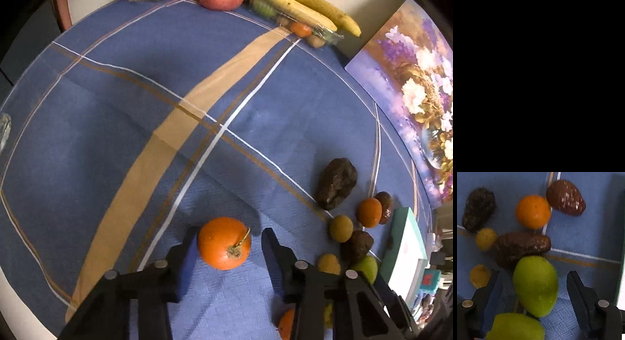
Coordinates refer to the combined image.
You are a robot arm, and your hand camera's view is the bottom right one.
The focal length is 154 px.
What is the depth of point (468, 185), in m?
0.22
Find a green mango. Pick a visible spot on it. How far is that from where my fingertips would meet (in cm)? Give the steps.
Where the fingertips would meet: pixel (534, 277), depth ≈ 12.9 cm
Green mango: pixel (535, 286), depth ≈ 11.4 cm
Ahead = object depth - fingertip depth = 11.4 - 12.9 = -1.5 cm
Right of the fingertips ≈ 0.1 cm
Down from the fingertips ≈ 0.3 cm
Distance = √(ahead² + right² + down²) = √((-1.5)² + 0.1² + 0.3²) = 1.5 cm
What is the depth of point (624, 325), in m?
0.06
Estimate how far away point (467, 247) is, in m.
0.17
